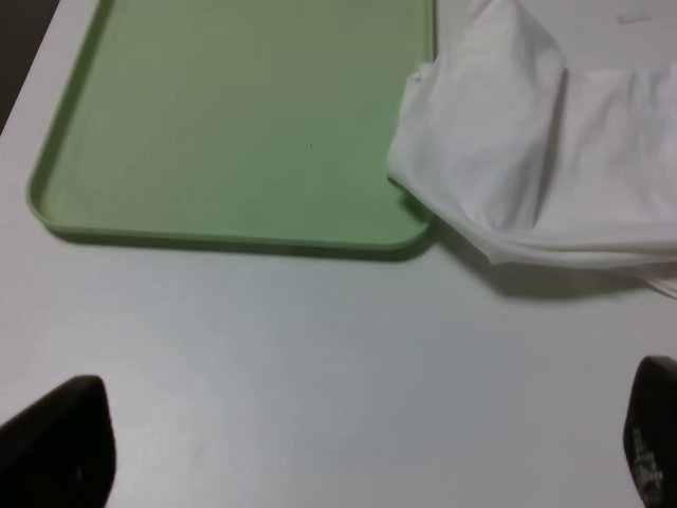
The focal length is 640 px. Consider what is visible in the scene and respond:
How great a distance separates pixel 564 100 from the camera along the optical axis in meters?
0.465

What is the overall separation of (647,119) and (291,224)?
262mm

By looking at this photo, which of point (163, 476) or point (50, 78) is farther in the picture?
point (50, 78)

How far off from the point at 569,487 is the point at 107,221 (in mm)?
310

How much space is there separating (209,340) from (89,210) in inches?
4.90

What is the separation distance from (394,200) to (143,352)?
7.20 inches

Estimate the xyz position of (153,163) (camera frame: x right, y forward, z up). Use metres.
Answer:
(-0.125, 0.438, 0.059)

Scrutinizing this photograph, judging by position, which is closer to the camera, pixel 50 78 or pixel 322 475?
pixel 322 475

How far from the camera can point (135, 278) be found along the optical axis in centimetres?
39.3

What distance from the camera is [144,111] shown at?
0.463 metres

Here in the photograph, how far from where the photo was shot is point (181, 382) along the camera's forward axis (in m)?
0.358

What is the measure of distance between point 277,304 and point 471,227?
123 mm

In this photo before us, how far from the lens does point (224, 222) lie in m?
0.414

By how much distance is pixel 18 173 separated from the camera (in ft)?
1.425

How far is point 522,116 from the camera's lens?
0.403 m

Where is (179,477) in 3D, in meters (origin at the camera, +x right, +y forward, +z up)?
(-0.081, 0.332, -0.116)

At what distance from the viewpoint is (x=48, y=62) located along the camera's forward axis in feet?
1.608

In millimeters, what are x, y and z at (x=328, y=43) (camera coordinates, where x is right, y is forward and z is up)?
(-7, 505, 162)

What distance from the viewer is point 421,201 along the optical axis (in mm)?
395

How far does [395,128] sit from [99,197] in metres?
0.206
